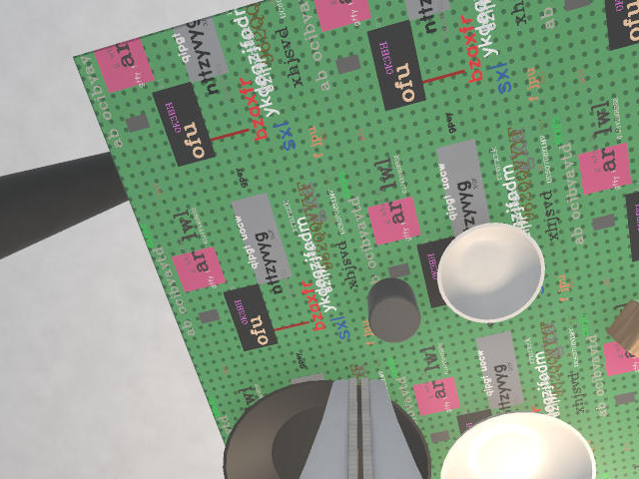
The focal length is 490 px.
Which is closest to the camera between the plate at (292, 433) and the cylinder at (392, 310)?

the cylinder

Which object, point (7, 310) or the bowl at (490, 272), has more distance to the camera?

point (7, 310)

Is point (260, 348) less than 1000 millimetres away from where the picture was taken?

yep

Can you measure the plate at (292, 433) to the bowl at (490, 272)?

234 millimetres

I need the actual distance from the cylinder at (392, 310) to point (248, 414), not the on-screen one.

164 millimetres

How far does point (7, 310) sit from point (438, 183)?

1154 millimetres

